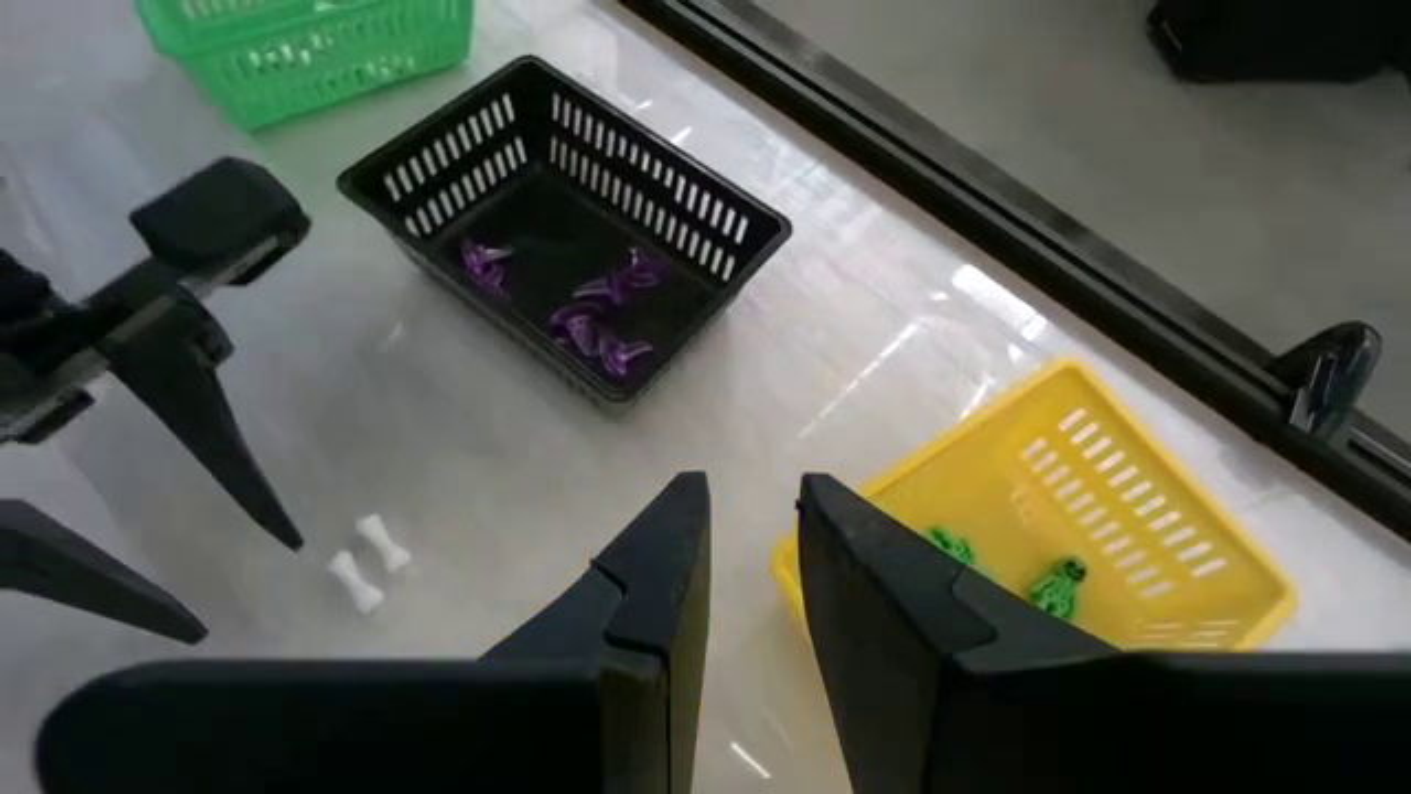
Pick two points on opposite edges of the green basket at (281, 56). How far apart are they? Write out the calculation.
Physical size: about 12.6 cm
Edges: (181, 65), (453, 65)
Apparent size = 453 - 181 = 272 px
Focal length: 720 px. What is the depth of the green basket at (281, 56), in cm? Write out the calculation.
Depth = focal length * physical size / apparent size = 720 * 12.6 / 272 = 33.4 cm
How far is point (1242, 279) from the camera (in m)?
1.585
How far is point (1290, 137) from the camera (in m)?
1.845
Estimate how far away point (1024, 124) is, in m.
1.754
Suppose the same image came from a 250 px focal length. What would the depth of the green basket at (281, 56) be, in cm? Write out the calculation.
Depth = focal length * physical size / apparent size = 250 * 12.6 / 272 = 11.6 cm
